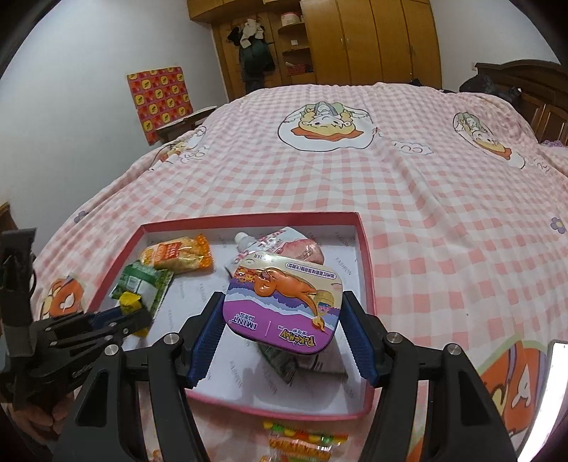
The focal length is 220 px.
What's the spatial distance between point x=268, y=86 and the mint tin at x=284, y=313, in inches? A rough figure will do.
132
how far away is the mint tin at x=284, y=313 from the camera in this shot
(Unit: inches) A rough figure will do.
4
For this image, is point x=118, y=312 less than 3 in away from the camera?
No.
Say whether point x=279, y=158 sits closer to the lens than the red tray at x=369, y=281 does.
No.
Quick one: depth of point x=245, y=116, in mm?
629
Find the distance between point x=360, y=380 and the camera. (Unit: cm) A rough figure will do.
12
